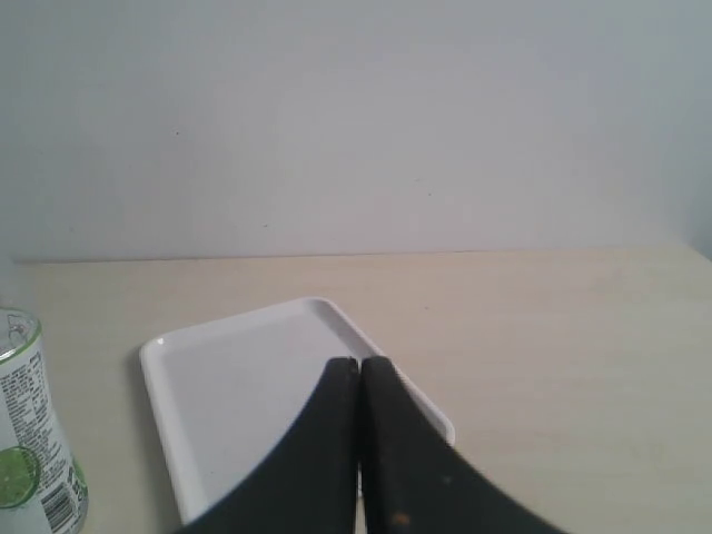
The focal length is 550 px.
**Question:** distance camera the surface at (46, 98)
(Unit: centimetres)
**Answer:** It's 60.1 centimetres away.

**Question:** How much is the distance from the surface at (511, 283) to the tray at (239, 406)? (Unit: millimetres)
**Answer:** approx 344 millimetres

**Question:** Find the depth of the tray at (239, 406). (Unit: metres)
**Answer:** 0.440 metres from the camera.

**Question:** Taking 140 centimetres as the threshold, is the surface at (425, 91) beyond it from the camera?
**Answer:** No

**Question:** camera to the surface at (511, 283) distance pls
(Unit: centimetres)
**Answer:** The surface at (511, 283) sits about 63.2 centimetres away.

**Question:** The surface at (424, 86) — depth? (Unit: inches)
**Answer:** About 23.7 inches.

